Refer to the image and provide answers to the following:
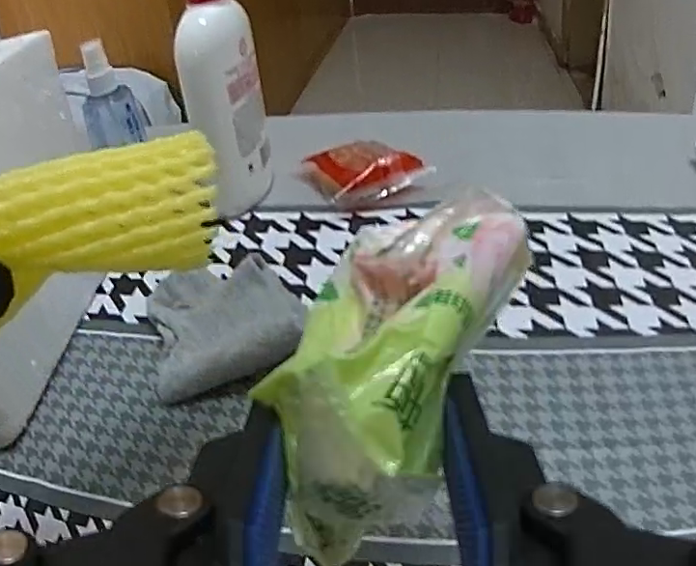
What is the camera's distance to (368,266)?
121mm

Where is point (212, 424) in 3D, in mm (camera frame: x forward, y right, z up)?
(268, -63, -67)

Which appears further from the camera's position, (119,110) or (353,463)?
(119,110)

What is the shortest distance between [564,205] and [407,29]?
10.612 ft

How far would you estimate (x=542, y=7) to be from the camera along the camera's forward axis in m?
2.968

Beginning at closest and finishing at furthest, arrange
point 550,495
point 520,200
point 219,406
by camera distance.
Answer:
point 550,495
point 219,406
point 520,200

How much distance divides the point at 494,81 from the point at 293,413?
2680 millimetres

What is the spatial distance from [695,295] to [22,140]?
1.244 ft

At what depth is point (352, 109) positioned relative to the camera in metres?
2.391

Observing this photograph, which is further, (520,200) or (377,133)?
(377,133)

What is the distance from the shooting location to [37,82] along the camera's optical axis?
280 mm

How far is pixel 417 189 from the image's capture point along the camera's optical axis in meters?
0.411

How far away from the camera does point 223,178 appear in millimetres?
387

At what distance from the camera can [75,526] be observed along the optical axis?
0.226 meters

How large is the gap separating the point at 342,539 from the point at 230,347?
0.169 meters

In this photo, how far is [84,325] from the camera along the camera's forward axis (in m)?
0.332

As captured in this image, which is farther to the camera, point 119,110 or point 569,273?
point 119,110

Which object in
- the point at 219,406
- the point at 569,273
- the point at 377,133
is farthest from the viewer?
the point at 377,133

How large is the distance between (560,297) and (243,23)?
0.261 metres

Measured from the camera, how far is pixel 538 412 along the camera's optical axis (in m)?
0.255

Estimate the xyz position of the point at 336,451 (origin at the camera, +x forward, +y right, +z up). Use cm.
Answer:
(9.2, -0.2, -2.7)

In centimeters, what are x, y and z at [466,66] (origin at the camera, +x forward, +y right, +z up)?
(272.0, 58.0, 105.5)

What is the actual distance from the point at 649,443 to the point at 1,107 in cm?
34.5
